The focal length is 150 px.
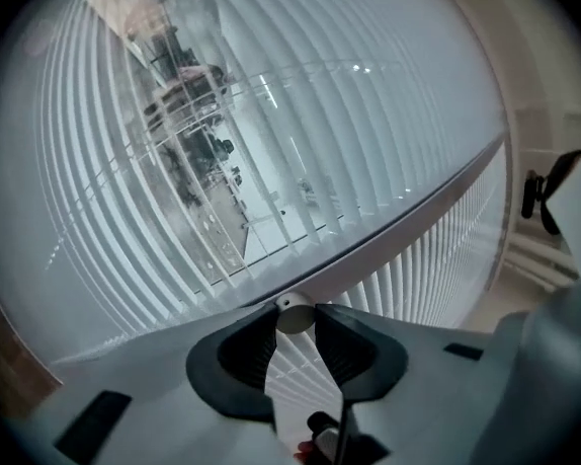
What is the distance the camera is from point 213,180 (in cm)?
11.2

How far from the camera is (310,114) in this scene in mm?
110

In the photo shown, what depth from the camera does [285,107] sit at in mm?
105

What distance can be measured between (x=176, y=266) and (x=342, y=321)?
0.447 feet

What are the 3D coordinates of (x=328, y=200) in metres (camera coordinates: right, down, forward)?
(0.034, -0.029, 0.132)

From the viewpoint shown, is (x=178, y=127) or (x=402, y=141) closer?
(x=178, y=127)

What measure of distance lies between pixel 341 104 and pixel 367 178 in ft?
0.247

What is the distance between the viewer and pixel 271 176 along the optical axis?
0.391ft

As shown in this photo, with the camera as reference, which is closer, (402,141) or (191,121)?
(191,121)

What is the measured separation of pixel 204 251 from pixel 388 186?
18.9 centimetres

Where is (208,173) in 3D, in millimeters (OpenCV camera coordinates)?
(-66, -47, 109)

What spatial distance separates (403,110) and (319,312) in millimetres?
230

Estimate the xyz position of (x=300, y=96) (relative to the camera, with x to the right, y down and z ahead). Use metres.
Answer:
(0.008, -0.115, 0.104)

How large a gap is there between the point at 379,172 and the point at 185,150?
177 mm

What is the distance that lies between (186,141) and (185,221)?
0.214ft

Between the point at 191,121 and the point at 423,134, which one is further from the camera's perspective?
the point at 423,134

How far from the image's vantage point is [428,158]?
14.6cm

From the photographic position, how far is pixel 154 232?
106 mm

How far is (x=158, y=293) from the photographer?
11.3 centimetres

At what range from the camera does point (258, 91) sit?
98mm

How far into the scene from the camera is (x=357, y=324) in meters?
0.065
